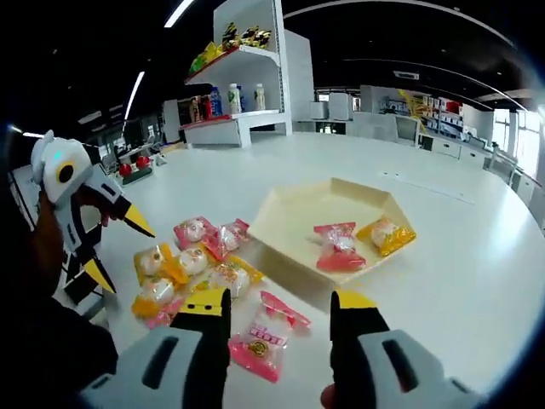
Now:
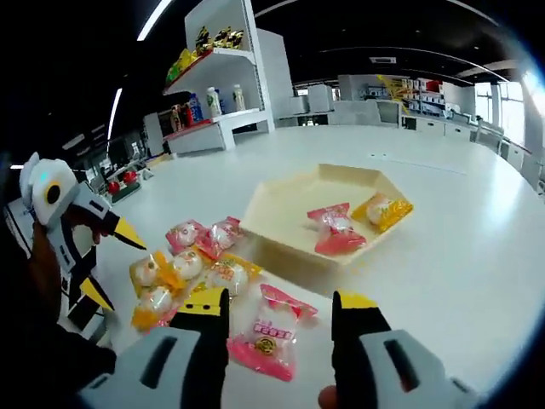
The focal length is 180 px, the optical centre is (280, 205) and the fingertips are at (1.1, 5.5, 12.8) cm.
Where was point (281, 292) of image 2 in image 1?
[279, 301]
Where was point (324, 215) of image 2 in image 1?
[330, 232]
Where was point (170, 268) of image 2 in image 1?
[176, 263]
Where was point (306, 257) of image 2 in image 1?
[306, 271]
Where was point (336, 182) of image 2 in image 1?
[347, 199]
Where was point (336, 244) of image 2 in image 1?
[338, 262]
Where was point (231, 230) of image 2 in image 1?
[238, 233]
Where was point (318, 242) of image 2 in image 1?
[320, 257]
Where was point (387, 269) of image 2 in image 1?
[383, 293]
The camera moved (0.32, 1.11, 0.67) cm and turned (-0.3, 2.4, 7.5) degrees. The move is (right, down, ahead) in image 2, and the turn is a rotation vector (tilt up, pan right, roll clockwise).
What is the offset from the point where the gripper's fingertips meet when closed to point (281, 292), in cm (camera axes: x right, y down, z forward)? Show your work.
Match in image 1: (279, 301)
Lens distortion: small
Without the rotation = (279, 301) rotated by (0.3, -2.4, -7.5) degrees = (284, 300)
Parallax in y = 300 − 292 = 8 px, too small to triangulate
Depth ≈ 12.8 cm
Right of the camera ≈ 0.1 cm
Down from the camera ≈ 6.8 cm
Offset = (right, down, depth) − fingertips = (0.1, 6.8, 12.8) − (1.1, 5.5, 12.8) = (-1.0, 1.3, 0.0) cm
Between the fingers? maybe
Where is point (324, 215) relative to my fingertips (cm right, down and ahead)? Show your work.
Match in image 1: (330, 232)
Lens distortion: small
Without the rotation = (330, 232) rotated by (0.3, -2.4, -7.5) degrees = (325, 225)
Parallax in y = 225 − 215 = 10 px
Pixels from centre = 225 − 205 = 20 px
Depth = (focal length × move down − pixels from centre × move ahead) / parallax = (180 × 1.11 − 20 × 0.67) / 10 = (199.8 − 13.4) / 10 = 186.4 / 10 = 18.6 cm
Right of the camera = (x − centre x) × depth / focal length = (324 − 280) × 18.6 / 180 = 4.5 cm
Down from the camera = (y − centre y) × depth / focal length = (215 − 205) × 18.6 / 180 = 1.0 cm
Offset = (right, down, depth) − fingertips = (4.5, 1.0, 18.6) − (1.1, 5.5, 12.8) = (3.4, -4.5, 5.8) cm
Between the fingers? no
